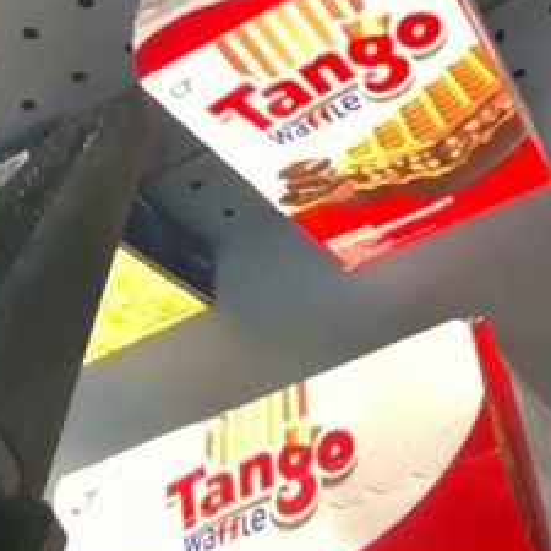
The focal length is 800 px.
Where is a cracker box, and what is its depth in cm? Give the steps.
Pixel: (317, 59)
Opposite edges: (207, 143), (475, 13)
Size in the image = √((475 − 207)² + (143 − 13)²) = 298 px
Physical size ≈ 9.9 cm
Depth = focal length × physical size / size in the image = 800 × 9.9 / 298 = 26.6 cm
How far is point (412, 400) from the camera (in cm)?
13.8
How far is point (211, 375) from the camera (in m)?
0.34
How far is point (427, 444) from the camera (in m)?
0.13
